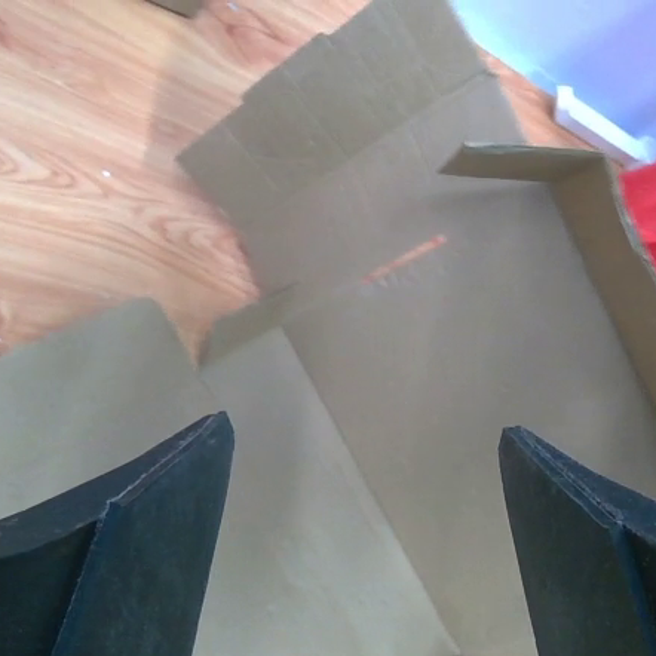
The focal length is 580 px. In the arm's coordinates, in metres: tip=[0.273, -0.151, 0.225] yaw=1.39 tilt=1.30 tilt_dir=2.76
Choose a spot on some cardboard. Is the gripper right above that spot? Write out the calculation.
Cardboard: at (478, 297)
Spot straight below the gripper: (134, 505)
Offset right in the picture ≈ 0.128 m
Offset up in the picture ≈ 0.112 m
Picture right, in the arm's axes = (cos(yaw), sin(yaw)) = (cos(1.39), sin(1.39)) = (0.180, 0.984)
Picture up, in the arm's axes = (-sin(yaw), cos(yaw)) = (-0.984, 0.180)
Move = offset right × picture right + offset up × picture up = 0.128 × (0.180, 0.984) + 0.112 × (-0.984, 0.180) = (-0.087, 0.146) m
Target = tip + move = (0.273, -0.151) + (-0.087, 0.146) = (0.186, -0.005) m
Length of the move = √((-0.087)² + 0.146²) = 0.170 m
Lined up (within 0.02 m)? 0.170 ≥ 0.02, so no
